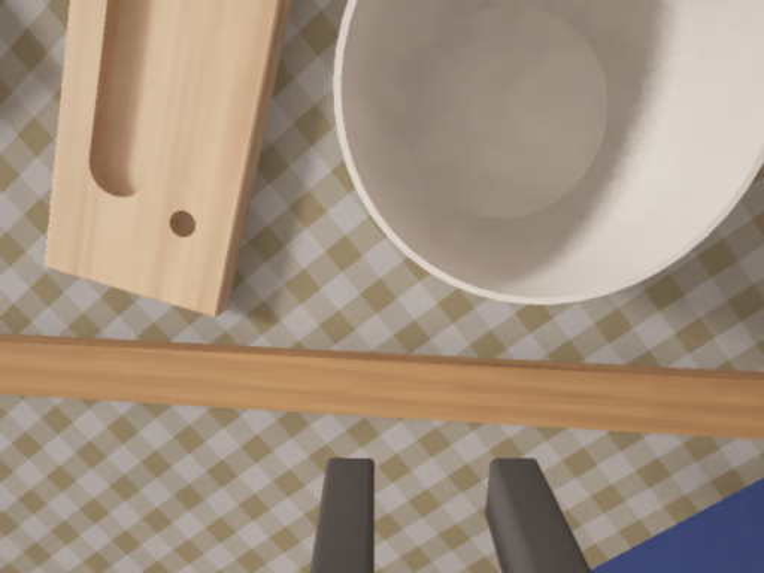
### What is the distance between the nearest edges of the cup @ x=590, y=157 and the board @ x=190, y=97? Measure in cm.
2.8

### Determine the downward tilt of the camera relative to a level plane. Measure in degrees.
75

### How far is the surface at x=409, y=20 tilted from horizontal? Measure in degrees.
72

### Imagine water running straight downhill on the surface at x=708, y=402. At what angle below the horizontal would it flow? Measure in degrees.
0

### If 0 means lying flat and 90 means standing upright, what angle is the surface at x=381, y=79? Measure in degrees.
73

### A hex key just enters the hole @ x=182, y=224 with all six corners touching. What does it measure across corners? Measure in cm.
0.7

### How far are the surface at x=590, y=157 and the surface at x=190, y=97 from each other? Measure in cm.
9.6

